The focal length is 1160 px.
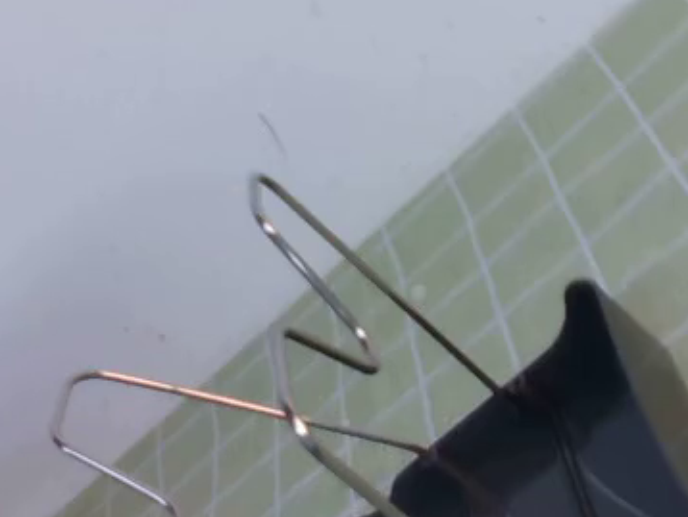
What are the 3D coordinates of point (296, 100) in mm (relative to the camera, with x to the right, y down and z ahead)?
(-24, -81, 592)

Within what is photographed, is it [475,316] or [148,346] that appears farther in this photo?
[148,346]

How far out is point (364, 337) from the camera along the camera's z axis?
1.917 feet

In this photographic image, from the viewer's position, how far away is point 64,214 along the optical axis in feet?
2.040

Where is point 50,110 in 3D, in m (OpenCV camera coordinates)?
(-0.147, -0.074, 0.583)

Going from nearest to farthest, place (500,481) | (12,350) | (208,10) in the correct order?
(500,481)
(208,10)
(12,350)

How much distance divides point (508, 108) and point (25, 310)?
0.950ft

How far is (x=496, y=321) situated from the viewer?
509 mm

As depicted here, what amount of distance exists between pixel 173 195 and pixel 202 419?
0.139 metres

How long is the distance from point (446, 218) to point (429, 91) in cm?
6.7

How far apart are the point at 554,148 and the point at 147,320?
259mm

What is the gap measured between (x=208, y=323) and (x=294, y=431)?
130mm

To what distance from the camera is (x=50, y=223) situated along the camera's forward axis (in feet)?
2.050

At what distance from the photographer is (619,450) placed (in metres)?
0.416

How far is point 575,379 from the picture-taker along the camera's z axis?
0.437 m

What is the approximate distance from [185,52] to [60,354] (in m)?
0.210

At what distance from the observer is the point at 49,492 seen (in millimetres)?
742

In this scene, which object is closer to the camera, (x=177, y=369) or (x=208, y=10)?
(x=208, y=10)

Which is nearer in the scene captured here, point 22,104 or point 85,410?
point 22,104

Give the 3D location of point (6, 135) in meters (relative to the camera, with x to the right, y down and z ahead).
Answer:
(-0.170, -0.062, 0.589)

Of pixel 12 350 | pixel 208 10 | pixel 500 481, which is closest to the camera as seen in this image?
pixel 500 481

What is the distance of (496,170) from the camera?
581 millimetres

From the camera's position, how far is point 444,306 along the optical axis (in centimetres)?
54.5
